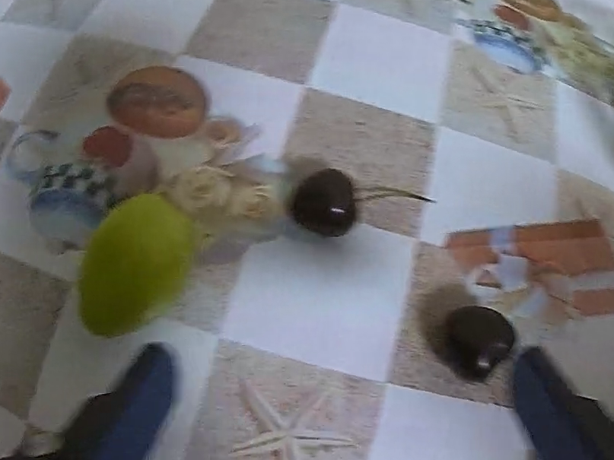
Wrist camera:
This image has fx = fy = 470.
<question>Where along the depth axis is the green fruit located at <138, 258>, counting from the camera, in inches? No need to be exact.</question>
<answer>6</answer>
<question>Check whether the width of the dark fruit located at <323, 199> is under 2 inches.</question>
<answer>Yep.</answer>
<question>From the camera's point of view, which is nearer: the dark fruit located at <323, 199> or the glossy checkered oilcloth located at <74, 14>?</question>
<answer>dark fruit</answer>
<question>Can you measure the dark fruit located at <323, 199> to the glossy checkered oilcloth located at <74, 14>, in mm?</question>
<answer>188</answer>
